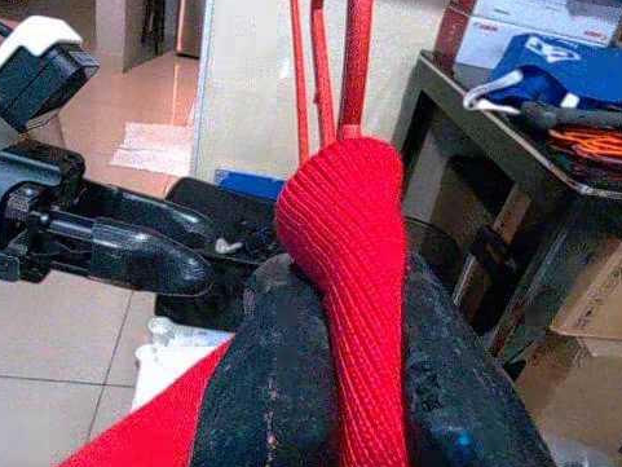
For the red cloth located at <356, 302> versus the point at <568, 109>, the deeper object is the point at <568, 109>.
